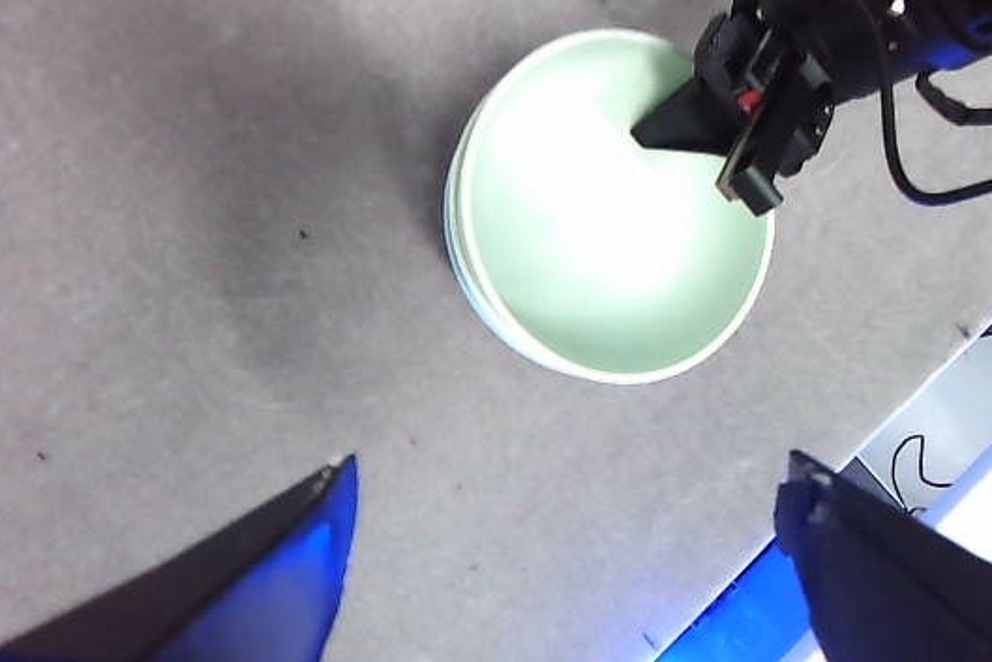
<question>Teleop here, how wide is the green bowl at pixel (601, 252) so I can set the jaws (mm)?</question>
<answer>roughly 129 mm</answer>
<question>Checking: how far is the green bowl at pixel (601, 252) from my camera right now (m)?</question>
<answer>roughly 0.398 m</answer>
